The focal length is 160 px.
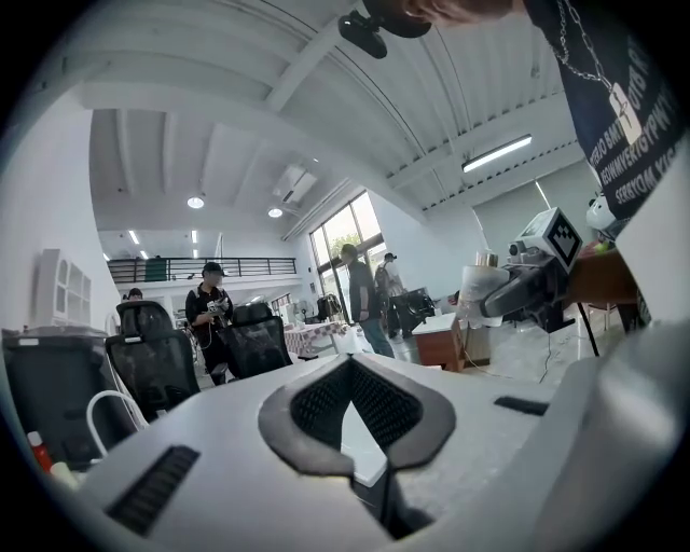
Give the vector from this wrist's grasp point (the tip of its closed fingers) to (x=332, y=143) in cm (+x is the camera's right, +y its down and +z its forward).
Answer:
(-14.3, -134.3, 123.9)

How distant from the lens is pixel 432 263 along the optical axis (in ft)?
12.748

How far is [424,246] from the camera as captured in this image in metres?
3.997

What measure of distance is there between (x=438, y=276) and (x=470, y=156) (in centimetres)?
274.1

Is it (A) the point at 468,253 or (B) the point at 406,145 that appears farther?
(A) the point at 468,253

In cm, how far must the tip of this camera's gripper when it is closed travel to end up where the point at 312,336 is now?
209.8

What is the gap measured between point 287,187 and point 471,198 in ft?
17.327

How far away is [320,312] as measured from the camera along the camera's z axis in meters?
5.716

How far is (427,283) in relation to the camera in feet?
13.074

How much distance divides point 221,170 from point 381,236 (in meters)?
5.490

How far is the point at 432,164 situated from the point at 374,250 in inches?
133.99

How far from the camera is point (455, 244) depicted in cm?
351.8

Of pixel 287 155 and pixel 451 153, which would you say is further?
pixel 287 155

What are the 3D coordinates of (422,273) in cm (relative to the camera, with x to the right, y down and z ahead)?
(198.8, -4.1, 406.2)

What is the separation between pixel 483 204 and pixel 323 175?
4992 mm

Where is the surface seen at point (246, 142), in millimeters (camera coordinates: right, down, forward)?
(-2723, -3605, 3300)

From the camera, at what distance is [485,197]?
2.928 meters

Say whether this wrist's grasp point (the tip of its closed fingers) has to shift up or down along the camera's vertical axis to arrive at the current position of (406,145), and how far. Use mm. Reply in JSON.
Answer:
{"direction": "up", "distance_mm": 1747}

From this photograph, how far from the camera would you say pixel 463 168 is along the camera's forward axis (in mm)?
1830

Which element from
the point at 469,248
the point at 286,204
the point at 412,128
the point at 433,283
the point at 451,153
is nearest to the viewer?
the point at 412,128

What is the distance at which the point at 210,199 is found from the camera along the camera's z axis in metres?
4.685

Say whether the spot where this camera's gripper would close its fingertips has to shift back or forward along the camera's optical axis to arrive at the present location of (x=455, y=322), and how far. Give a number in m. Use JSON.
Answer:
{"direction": "forward", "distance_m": 1.582}

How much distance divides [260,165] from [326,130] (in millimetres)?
4232

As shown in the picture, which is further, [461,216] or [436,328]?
[461,216]

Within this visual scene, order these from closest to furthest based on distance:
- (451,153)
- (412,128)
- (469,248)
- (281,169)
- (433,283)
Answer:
1. (412,128)
2. (451,153)
3. (469,248)
4. (433,283)
5. (281,169)

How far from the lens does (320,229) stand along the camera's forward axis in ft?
21.192

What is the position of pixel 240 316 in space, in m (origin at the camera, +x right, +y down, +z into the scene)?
(-0.910, 0.360, 1.246)
